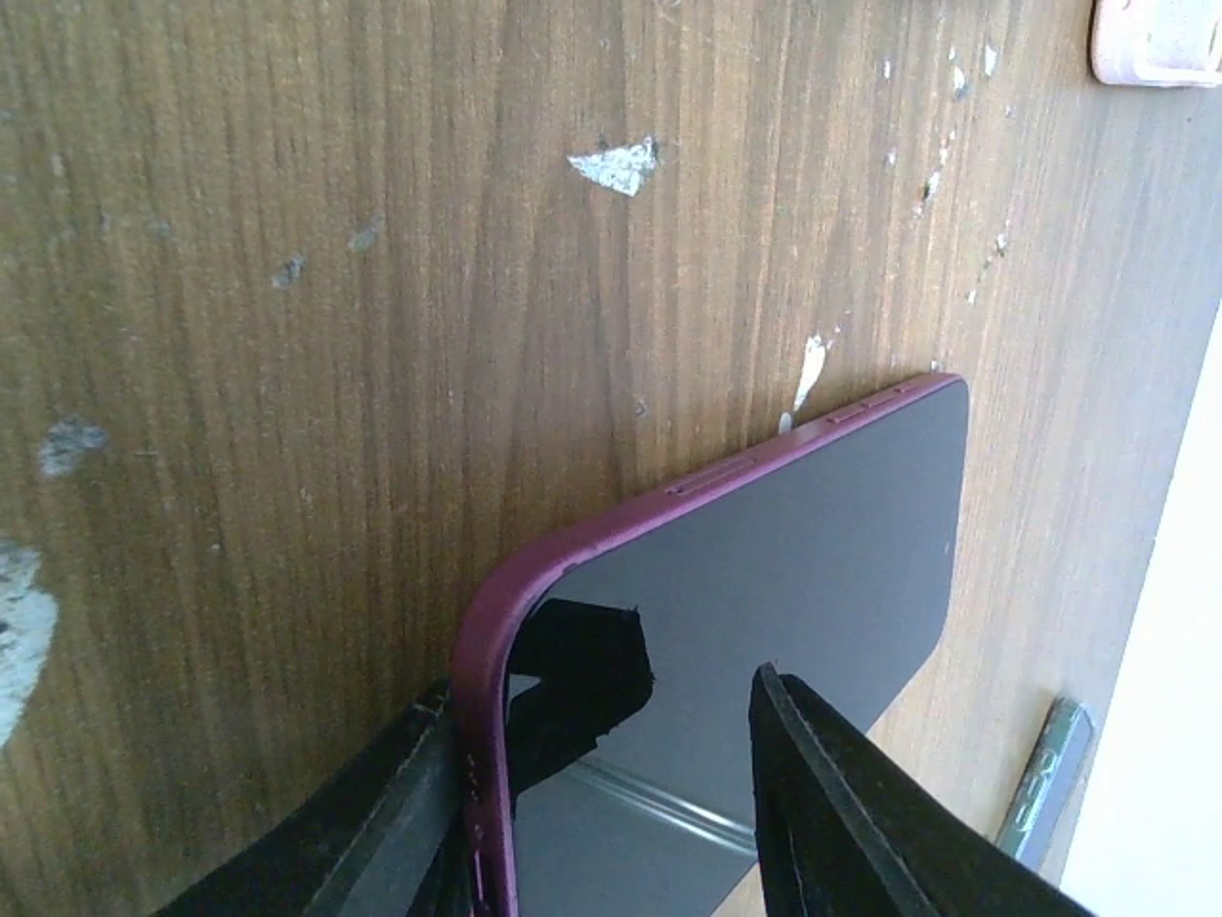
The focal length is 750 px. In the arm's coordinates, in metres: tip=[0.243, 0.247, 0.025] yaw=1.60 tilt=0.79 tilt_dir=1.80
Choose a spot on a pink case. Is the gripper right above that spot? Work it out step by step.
Pink case: at (503, 602)
Going straight down, the gripper lands at: (598, 706)
Error right in the picture ~ -0.011 m
Error up in the picture ~ 0.019 m
Picture right, in the arm's axes = (cos(yaw), sin(yaw)) = (cos(1.60), sin(1.60)) = (-0.029, 1.000)
Picture up, in the arm's axes = (-sin(yaw), cos(yaw)) = (-1.000, -0.029)
Move = error right * picture right + error up * picture up = -0.011 * (-0.029, 1.000) + 0.019 * (-1.000, -0.029) = (-0.019, -0.012) m
Target = tip + move = (0.243, 0.247) + (-0.019, -0.012) = (0.224, 0.235) m
Distance to move = sqrt((-0.019)**2 + (-0.012)**2) = 0.022 m
Lined up (within 0.02 m)? 0.022 >= 0.02, so no
